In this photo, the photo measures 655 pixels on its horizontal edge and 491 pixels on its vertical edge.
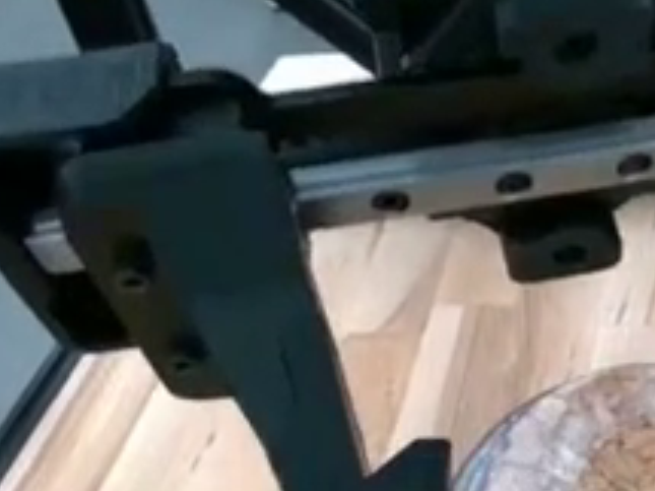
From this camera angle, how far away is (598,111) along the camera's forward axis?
15.4 cm

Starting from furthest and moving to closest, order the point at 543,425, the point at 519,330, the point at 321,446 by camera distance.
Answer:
the point at 519,330
the point at 321,446
the point at 543,425

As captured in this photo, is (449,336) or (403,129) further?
(449,336)

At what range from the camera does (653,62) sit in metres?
0.148

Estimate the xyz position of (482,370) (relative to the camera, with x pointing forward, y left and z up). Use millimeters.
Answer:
(474, -76, -60)

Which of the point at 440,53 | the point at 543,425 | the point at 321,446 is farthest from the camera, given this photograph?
the point at 440,53

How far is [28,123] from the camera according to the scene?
5.59 inches

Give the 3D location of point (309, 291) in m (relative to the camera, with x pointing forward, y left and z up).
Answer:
(0.136, 0.002, -0.006)

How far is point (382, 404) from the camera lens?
1.554ft

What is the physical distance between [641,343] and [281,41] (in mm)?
2177

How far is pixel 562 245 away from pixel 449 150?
0.107ft

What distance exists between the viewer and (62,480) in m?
0.491

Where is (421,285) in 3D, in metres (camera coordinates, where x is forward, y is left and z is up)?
(0.537, -0.052, -0.022)

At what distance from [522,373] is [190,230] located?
1.152ft

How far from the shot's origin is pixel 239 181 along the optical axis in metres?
0.135

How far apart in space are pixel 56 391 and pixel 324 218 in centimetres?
41.4

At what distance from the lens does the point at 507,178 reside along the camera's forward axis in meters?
0.159

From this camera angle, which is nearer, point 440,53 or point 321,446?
point 321,446

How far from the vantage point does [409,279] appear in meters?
0.544

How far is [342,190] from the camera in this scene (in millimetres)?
158

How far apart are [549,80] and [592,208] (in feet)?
0.112

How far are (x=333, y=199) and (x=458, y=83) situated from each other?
0.027 metres
